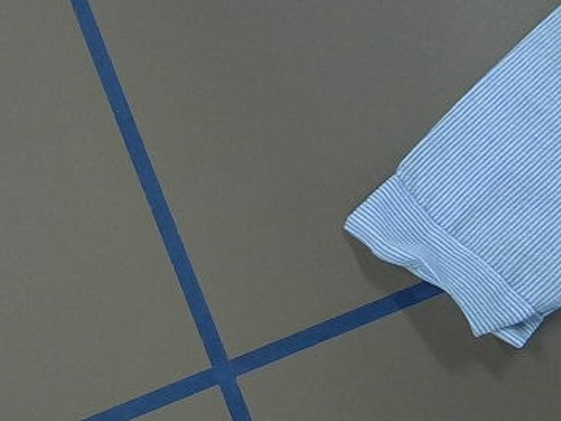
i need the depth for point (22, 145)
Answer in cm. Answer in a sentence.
Measured from the camera, point (22, 145) is 42 cm away.
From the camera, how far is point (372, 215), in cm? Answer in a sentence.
Relative to the camera, point (372, 215) sits at a depth of 41 cm.
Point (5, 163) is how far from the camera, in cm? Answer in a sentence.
The depth of point (5, 163) is 42 cm.
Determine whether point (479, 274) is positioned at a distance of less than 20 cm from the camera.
Nope.
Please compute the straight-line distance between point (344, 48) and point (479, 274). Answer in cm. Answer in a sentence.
The real-world distance between point (344, 48) and point (479, 274) is approximately 15 cm.
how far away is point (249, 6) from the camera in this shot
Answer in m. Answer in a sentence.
From the lens, point (249, 6) is about 0.44 m away.
